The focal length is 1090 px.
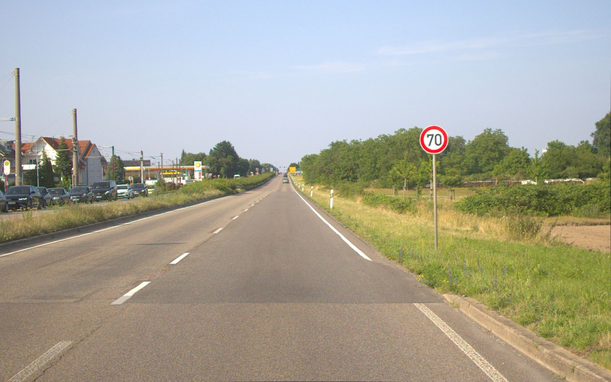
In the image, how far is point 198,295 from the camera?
572 inches

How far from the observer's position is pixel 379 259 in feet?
69.6

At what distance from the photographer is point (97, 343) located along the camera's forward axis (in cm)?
1011

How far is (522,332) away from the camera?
10.3m

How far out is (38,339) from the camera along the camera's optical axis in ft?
34.4

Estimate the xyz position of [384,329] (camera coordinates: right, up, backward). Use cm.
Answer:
(85, -147, -1134)

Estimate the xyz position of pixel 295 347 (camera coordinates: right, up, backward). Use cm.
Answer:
(-8, -148, -1012)

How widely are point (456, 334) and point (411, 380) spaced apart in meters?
2.64

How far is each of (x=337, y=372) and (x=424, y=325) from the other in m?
2.88

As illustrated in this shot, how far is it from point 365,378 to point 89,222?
25362mm

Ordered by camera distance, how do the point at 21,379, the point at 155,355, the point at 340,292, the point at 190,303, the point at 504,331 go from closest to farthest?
the point at 21,379 → the point at 155,355 → the point at 504,331 → the point at 190,303 → the point at 340,292

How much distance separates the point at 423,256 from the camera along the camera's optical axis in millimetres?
20250

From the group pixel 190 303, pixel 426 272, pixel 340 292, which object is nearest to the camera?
pixel 190 303

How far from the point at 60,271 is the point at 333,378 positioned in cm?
1062

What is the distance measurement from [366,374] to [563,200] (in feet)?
169

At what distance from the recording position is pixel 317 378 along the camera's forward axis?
8540mm

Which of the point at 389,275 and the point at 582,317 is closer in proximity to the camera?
the point at 582,317

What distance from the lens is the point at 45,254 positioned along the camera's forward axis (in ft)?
72.4

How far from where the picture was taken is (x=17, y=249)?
23.5 meters

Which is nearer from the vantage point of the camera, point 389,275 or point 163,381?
point 163,381

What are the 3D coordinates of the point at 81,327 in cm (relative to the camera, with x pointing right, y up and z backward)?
(-229, -144, -1126)

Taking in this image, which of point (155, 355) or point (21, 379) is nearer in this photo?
point (21, 379)

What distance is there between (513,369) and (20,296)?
7519mm
